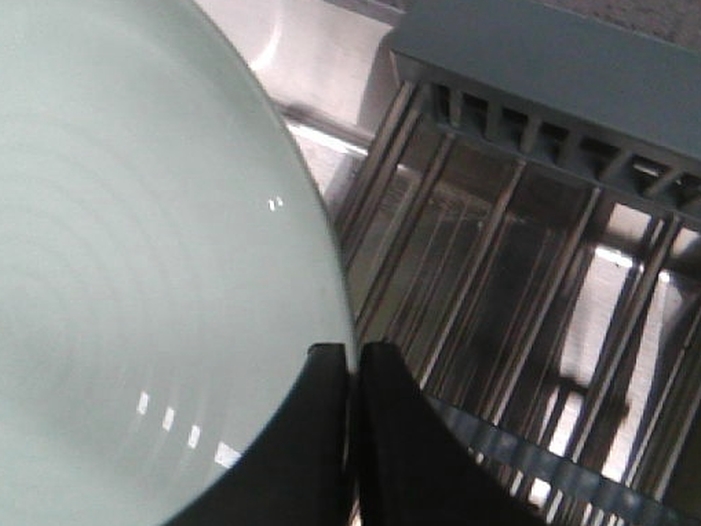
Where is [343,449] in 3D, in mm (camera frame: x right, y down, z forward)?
(-1, 26, 96)

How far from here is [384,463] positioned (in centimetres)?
8.2

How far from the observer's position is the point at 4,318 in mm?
178

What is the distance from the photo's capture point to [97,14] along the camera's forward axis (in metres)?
0.15

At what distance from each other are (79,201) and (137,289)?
2.6 cm

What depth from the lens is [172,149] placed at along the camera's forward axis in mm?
154

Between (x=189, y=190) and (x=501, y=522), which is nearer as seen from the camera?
(x=501, y=522)

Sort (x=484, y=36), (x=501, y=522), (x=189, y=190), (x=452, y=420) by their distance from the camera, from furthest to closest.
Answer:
(x=452, y=420) → (x=484, y=36) → (x=189, y=190) → (x=501, y=522)

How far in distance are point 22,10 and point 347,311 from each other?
102 millimetres

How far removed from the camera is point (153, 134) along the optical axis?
154 mm

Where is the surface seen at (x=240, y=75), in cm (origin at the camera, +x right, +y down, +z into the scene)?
(-2.1, -3.6, 12.7)

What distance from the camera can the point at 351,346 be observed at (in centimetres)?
13.7

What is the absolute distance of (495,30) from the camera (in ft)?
0.77

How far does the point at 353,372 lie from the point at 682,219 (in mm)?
187

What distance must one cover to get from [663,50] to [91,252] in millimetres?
180

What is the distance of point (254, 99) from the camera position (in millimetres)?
131

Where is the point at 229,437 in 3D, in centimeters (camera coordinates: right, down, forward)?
(-2.8, 4.0, 15.9)

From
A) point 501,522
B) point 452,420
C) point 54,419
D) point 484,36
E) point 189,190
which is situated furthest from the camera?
point 452,420

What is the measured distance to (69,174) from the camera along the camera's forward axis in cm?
16.4

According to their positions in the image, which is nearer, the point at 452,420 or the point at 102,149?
the point at 102,149

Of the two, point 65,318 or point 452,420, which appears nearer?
point 65,318

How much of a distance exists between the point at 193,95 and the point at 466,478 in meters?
0.10
